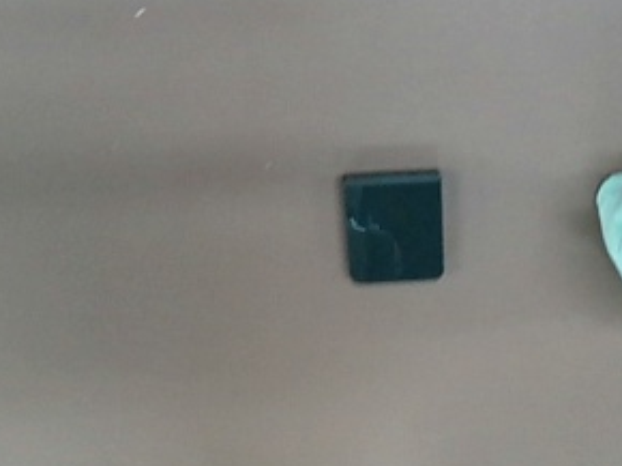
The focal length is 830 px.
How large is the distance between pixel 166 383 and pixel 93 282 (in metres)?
0.101

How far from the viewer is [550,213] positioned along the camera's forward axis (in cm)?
60.6

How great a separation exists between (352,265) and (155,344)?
172mm

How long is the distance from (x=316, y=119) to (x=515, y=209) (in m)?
0.161

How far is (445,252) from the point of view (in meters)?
0.622

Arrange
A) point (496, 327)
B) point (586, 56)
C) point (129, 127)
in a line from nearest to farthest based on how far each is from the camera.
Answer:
point (586, 56) < point (129, 127) < point (496, 327)

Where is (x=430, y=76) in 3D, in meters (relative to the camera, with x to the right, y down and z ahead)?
(0.084, -0.110, 0.573)

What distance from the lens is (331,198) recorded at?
2.008ft

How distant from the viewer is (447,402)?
671mm

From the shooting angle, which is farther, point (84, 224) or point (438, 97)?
point (84, 224)

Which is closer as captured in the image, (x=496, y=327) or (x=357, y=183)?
(x=357, y=183)

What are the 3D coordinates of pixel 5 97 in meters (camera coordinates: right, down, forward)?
(-0.214, -0.096, 0.597)

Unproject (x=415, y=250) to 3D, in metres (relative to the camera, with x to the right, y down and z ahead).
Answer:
(0.077, 0.012, 0.609)

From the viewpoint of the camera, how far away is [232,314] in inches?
25.64

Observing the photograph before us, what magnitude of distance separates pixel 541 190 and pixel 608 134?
62mm

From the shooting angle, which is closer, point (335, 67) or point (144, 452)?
point (335, 67)

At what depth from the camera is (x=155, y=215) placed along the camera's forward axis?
62.5 cm

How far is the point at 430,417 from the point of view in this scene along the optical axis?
0.677m

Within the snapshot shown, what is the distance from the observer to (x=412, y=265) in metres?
0.614

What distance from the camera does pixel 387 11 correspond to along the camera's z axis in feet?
1.832

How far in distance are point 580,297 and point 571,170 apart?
10.4 cm

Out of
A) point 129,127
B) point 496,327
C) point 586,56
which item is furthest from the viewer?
point 496,327

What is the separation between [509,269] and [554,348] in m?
0.079
